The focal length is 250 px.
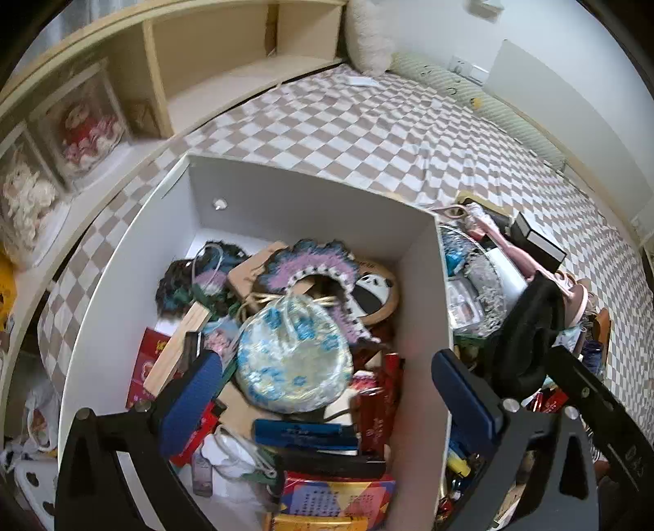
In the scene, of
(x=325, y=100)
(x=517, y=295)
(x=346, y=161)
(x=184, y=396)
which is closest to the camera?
(x=184, y=396)

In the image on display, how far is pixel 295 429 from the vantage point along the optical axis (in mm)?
162

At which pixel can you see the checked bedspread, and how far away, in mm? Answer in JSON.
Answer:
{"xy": [368, 122], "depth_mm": 488}

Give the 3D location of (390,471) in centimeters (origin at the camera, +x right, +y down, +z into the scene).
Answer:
(5.8, 17.0, 17.0)

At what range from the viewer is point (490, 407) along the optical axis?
6.1cm

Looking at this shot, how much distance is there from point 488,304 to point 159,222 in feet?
1.199

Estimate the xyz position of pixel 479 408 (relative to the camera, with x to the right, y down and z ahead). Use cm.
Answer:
(5.2, 4.3, 6.4)

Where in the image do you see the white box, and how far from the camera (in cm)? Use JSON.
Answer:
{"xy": [310, 204], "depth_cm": 24.2}

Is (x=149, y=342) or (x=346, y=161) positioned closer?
(x=149, y=342)

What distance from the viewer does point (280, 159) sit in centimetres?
38.3

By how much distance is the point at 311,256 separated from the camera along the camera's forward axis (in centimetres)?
25.2

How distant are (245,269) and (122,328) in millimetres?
132

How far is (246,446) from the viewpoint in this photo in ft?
0.539

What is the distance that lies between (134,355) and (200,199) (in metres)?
0.183

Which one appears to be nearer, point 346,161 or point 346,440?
point 346,440

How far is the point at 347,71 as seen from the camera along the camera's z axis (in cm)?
65.2

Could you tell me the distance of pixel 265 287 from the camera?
0.220m

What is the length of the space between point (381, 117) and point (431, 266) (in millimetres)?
484

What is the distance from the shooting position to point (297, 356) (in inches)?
7.46
